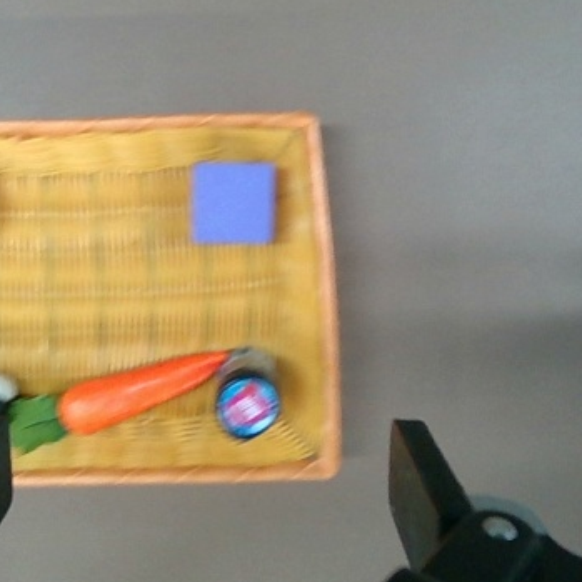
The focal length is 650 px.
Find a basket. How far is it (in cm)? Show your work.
Pixel: (85, 282)
Opposite edges: (65, 123), (76, 483)
Apparent size = √((76 − 65)² + (483 − 123)²) = 360 px
Real size ≈ 27.8 cm
Distance from the camera = focal length × real size ÷ apparent size = 650 × 27.8 ÷ 360 = 50.2 cm
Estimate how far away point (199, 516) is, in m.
0.563
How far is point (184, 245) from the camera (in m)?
0.550
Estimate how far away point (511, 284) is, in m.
0.562
